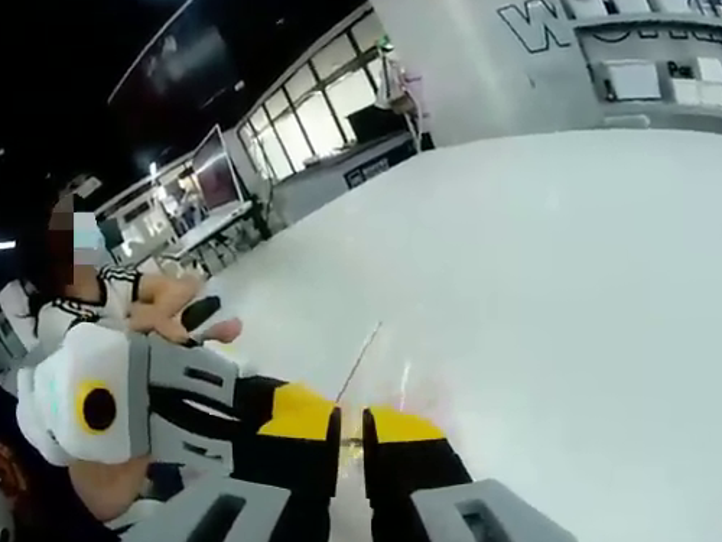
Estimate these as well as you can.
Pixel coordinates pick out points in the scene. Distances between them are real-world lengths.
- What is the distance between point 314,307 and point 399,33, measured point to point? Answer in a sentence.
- The segment joining point 314,307 and point 399,33 has a length of 285.4 centimeters.
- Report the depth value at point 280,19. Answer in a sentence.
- The estimated depth of point 280,19 from the camera is 256.4 centimeters.
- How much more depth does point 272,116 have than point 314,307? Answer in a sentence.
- The distance from the camera to point 272,116 exceeds that to point 314,307 by 444.5 centimeters.
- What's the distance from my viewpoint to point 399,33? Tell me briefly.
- The distance from the camera to point 399,33 is 216.1 centimeters.
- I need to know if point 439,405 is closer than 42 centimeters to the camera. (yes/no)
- yes
